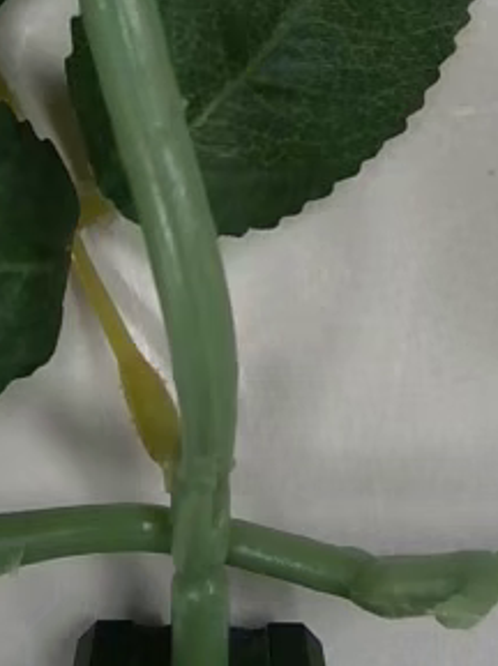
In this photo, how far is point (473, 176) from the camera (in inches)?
3.86

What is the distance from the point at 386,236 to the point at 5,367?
0.139 feet

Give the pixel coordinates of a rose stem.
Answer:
(132, 107)

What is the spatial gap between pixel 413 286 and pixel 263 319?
0.017 m

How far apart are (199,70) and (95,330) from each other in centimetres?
3.1

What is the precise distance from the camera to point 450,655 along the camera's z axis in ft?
0.383

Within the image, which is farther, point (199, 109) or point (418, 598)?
point (418, 598)

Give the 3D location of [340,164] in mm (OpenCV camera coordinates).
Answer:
(9, -17, 89)

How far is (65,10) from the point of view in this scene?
3.38 inches

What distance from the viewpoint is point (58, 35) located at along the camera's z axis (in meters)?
0.087

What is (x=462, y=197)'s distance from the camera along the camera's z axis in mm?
99

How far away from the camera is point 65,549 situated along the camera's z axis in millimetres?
100

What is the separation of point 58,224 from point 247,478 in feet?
0.125

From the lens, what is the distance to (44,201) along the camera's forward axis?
0.083m

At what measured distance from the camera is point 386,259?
0.327 ft

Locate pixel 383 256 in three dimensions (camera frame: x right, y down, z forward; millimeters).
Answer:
(15, -9, 100)
